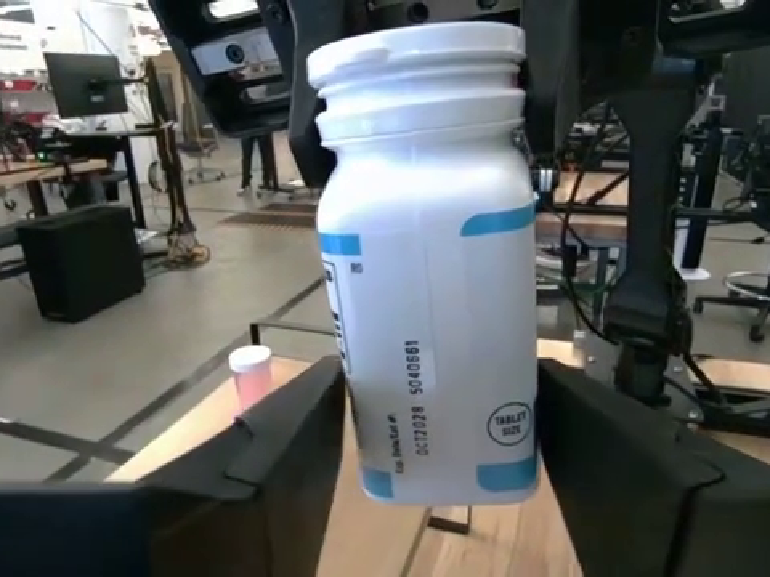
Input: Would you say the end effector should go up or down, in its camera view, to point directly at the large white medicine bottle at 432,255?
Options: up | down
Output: up
